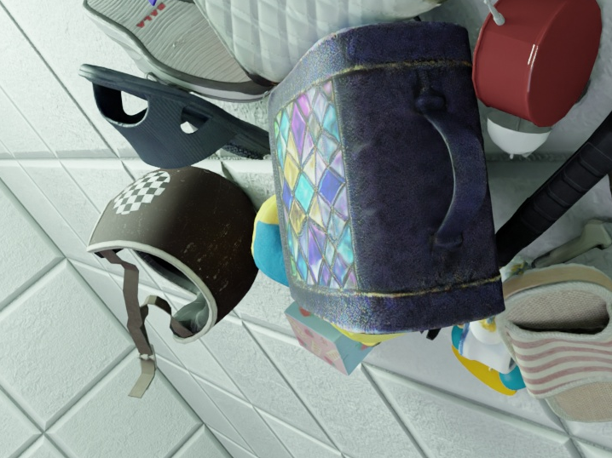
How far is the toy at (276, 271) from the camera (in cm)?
87.0
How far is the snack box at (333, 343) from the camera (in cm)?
102.5
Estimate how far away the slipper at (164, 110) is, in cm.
82.3
